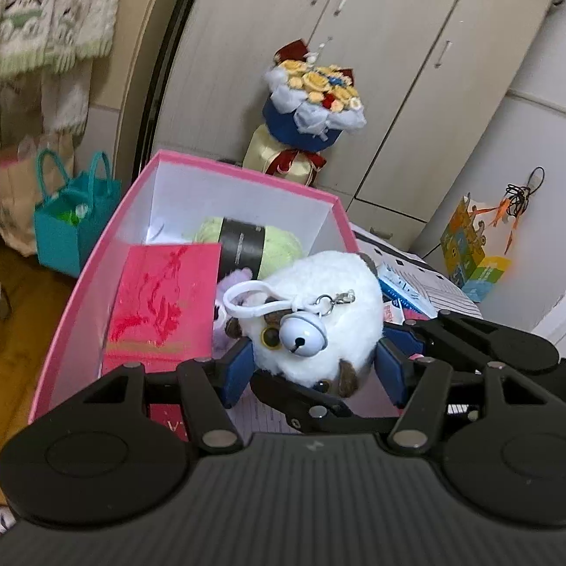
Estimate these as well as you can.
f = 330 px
**width of the bell located at (302, 334) (inches)? Return JSON.**
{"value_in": 0.8}

**Give me the range from the camera to the pink cardboard box located at (91, 278). Measure in inches. Return JSON.**
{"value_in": 6.5}

**What's the camera depth reading for the bell located at (302, 334) (inches)? Return JSON.**
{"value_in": 5.3}

